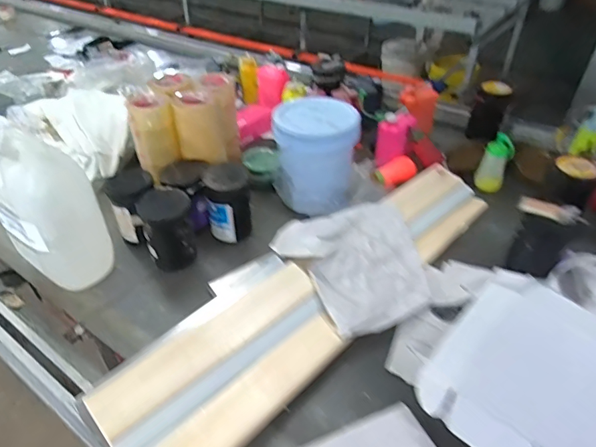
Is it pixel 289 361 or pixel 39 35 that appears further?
pixel 39 35

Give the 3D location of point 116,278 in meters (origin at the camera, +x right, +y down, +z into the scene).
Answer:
(-0.412, 0.125, 0.995)

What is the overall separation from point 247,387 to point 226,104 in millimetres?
681

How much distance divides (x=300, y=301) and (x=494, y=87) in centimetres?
88.9

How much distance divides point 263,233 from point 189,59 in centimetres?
109.5

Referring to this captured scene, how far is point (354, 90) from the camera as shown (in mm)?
1315

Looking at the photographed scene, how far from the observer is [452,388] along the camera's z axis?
2.298 feet

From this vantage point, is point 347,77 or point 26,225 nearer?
point 26,225

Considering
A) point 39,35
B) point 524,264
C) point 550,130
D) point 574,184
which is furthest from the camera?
point 39,35

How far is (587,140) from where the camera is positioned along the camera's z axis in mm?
1127

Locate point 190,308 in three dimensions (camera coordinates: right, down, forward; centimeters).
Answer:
(-22.3, 17.6, 91.6)

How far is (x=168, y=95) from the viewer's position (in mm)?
1050

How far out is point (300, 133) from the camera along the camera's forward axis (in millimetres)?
993

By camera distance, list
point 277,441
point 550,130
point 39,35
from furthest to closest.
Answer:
point 39,35 > point 550,130 > point 277,441

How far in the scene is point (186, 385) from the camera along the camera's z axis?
719mm

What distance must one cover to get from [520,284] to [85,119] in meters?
1.125

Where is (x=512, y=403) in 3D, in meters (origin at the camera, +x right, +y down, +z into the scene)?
(0.317, 0.267, 0.683)

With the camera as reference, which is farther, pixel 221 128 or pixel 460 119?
pixel 460 119

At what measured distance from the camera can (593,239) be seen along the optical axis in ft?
2.991

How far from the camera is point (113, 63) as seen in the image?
1.581 m

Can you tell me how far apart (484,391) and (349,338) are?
232 mm

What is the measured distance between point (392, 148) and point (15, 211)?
2.956ft

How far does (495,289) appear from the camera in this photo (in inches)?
32.51
